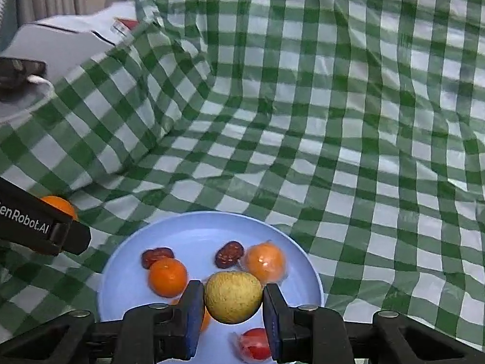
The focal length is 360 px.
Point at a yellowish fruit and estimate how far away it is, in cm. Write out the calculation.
Location: (233, 295)
Endpoints: (233, 271), (233, 324)
Size in the image = 324 - 271 = 53 px
Physical size ≈ 2.0 cm
Distance = focal length * physical size / size in the image = 360 * 2.0 / 53 = 13.6 cm
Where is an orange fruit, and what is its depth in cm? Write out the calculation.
Location: (168, 278)
Endpoints: (148, 277), (187, 277)
Size in the image = 187 - 148 = 39 px
Physical size ≈ 3.6 cm
Distance = focal length * physical size / size in the image = 360 * 3.6 / 39 = 33.2 cm
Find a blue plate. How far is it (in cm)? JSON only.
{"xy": [195, 236], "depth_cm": 37.9}
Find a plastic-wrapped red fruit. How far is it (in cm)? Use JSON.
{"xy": [252, 346], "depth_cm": 26.9}
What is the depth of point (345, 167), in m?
0.503
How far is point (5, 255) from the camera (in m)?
0.328
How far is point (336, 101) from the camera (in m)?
0.570
